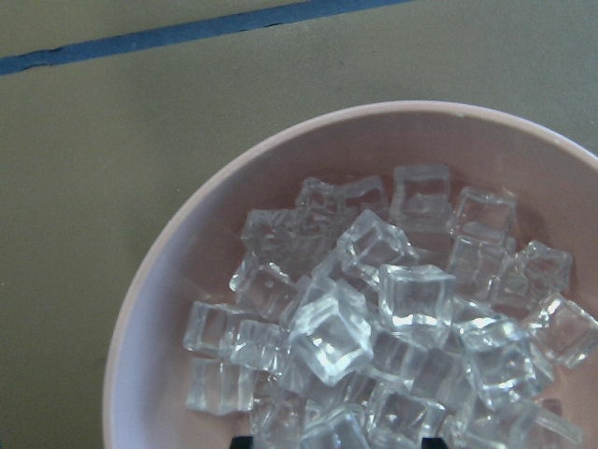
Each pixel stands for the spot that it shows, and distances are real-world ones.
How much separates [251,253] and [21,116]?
16.3 centimetres

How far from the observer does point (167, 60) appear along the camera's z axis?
0.786 feet

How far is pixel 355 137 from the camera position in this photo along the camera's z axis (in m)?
0.153

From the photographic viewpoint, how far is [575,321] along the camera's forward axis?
0.179m

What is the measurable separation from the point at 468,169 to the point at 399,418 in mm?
104

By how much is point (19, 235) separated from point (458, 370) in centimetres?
23.8

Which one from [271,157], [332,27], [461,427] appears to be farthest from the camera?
[332,27]

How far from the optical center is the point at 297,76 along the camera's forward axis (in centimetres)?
23.7

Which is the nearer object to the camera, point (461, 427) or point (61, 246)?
point (461, 427)

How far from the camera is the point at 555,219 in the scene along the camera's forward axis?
0.172 m

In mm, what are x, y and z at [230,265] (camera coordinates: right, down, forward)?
(-31, 18, 190)

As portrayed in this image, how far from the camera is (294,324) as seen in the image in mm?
172

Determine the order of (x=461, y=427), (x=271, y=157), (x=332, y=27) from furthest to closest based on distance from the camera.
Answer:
(x=332, y=27), (x=461, y=427), (x=271, y=157)

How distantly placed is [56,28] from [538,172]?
10.04 inches

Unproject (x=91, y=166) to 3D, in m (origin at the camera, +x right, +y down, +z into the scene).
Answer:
(-0.117, -0.031, 0.241)

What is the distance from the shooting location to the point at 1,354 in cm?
24.2

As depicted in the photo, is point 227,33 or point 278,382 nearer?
point 278,382

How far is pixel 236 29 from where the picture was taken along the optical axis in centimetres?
23.8

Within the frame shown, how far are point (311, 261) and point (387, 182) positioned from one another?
47 mm

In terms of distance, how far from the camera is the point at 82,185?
0.241 meters

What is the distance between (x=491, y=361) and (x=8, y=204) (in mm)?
256

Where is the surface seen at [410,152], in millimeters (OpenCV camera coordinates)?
(43, -28, 168)

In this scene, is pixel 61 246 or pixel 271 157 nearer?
pixel 271 157
